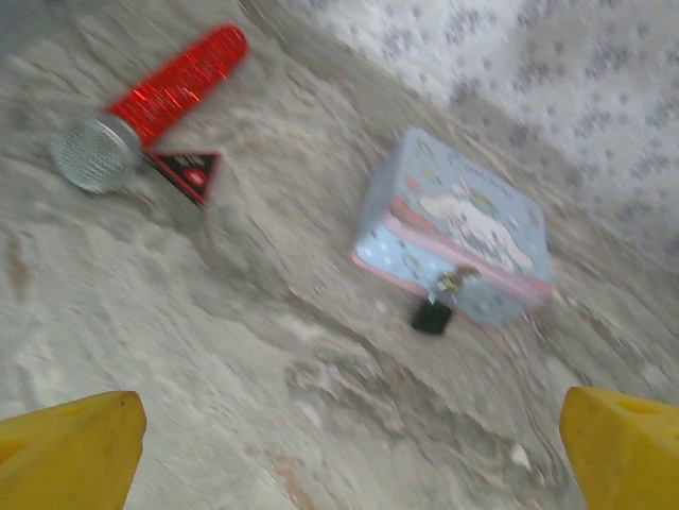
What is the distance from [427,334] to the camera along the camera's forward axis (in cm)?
38.2

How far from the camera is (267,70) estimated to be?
0.46 meters

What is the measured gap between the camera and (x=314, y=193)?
1.318ft

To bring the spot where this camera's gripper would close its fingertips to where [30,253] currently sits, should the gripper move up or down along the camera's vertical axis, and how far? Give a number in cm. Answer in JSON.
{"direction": "up", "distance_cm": 3.6}

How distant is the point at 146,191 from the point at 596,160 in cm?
61.6

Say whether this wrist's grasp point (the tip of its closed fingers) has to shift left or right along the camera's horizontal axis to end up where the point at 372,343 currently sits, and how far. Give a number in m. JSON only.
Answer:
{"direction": "right", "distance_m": 0.022}

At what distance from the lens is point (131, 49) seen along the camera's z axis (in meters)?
0.38

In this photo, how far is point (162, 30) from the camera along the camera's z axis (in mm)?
414

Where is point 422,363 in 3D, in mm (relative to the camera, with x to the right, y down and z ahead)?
(68, 95, 364)

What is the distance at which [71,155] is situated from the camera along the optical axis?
0.27 m

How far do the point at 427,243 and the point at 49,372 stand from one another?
269 mm

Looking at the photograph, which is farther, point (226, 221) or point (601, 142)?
point (601, 142)

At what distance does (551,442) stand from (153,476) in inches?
13.54

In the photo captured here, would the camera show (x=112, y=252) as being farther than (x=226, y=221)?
No

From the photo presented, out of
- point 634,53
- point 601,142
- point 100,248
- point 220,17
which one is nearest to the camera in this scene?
point 100,248

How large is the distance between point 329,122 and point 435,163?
0.466 ft

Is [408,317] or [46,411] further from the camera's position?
[408,317]

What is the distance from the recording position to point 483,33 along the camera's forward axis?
530 mm

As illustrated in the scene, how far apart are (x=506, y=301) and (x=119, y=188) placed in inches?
13.15

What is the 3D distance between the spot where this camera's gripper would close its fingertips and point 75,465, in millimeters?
53

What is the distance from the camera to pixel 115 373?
252 mm

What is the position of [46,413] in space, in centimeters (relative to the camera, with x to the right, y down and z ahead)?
(-5.7, 3.0, 7.8)

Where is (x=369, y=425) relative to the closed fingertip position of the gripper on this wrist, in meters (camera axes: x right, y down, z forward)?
(0.018, 0.093, 0.220)

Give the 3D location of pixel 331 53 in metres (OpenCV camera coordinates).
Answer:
(-0.017, -0.262, 0.539)

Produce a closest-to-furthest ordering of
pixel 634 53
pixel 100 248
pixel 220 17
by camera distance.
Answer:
pixel 100 248, pixel 220 17, pixel 634 53

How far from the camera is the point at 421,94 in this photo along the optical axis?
1.988 ft

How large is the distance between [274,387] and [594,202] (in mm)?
618
